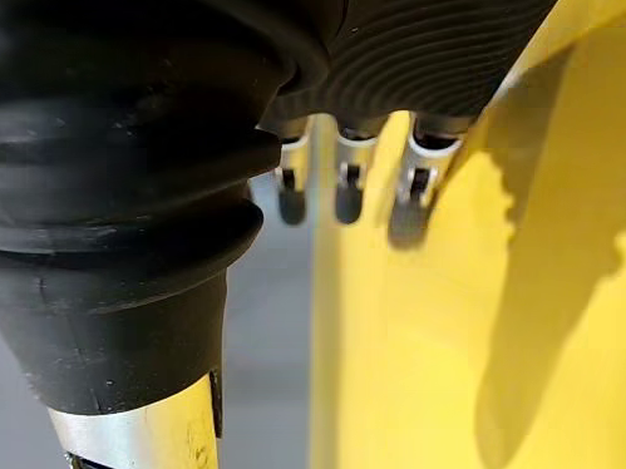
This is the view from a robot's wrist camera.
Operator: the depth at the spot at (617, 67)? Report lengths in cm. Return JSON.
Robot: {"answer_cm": 12}
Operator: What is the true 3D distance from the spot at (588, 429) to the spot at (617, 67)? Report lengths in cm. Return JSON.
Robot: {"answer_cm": 11}
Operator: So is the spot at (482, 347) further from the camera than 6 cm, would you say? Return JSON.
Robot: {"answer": true}
